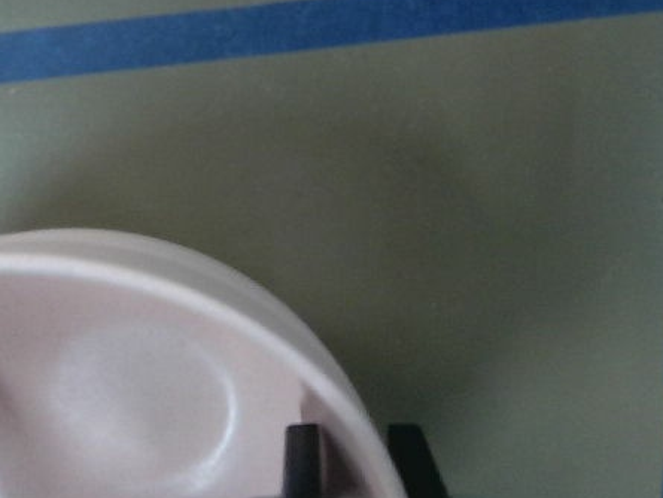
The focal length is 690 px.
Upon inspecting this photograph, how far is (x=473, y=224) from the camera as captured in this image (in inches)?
6.10

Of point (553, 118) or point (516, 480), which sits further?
point (516, 480)

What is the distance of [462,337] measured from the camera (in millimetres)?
165

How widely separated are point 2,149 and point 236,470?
89mm

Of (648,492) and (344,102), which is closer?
(344,102)

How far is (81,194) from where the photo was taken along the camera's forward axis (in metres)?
0.147

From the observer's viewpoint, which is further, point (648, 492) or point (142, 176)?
point (648, 492)

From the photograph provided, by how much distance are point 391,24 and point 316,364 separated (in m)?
0.069

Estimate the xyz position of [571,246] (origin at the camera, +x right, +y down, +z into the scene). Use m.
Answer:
(0.054, -0.001, 0.158)

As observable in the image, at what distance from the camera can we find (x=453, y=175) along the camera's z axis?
150 millimetres

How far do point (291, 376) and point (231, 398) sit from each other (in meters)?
0.018

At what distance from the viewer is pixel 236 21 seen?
136 millimetres

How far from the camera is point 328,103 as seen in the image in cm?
14.3

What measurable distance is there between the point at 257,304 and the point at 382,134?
1.77 inches

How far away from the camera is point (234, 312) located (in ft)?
0.392

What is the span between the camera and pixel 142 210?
0.149 meters

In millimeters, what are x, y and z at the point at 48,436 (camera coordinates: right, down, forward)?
(-65, 43, 157)

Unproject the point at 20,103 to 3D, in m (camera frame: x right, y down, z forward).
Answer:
(-0.064, -0.030, 0.139)

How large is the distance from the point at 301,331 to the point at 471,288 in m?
0.043

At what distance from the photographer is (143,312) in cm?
14.6
